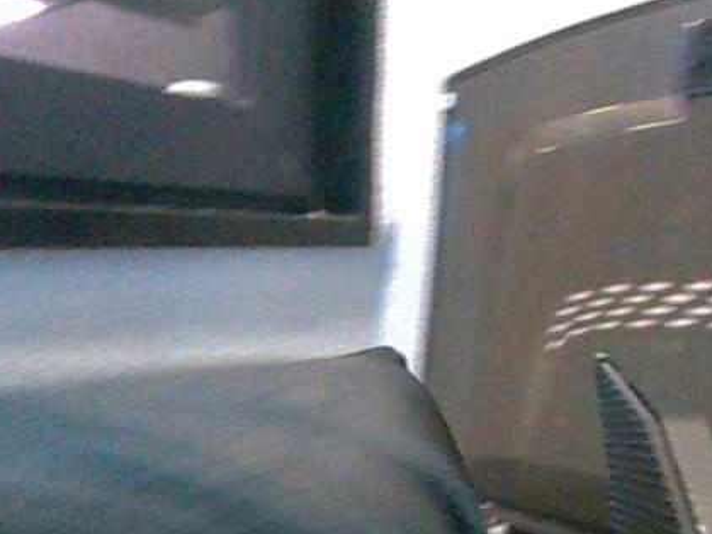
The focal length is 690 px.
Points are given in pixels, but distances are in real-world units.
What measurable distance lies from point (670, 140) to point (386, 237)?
0.307 m

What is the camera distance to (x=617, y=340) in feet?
1.151

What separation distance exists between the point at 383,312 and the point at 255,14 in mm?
266

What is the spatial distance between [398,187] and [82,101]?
0.869ft

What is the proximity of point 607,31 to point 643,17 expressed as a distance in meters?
0.019

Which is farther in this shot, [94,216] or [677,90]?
[94,216]

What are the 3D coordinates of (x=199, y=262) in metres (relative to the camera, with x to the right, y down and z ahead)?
(-0.102, -0.002, 0.464)

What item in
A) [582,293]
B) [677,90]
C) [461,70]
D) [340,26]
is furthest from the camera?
[340,26]

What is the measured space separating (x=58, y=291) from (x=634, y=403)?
14.43 inches

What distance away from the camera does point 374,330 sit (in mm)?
607

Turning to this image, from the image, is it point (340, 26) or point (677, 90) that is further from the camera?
point (340, 26)

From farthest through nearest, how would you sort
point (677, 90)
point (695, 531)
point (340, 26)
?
point (340, 26)
point (677, 90)
point (695, 531)

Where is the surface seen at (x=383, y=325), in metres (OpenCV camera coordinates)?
(0.026, 0.053, 0.614)

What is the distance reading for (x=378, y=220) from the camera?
59.1 cm

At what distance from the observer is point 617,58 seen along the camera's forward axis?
0.343 m

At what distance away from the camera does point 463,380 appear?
40.2 cm

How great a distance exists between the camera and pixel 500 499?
1.261 feet

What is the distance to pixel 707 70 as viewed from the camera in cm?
31.4

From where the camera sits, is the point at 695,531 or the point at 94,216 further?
the point at 94,216

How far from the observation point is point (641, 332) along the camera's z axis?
34.3 cm

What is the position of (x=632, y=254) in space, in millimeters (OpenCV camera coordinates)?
(145, -7, 344)

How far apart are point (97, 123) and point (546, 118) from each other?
0.275 m

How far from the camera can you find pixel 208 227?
0.455 metres
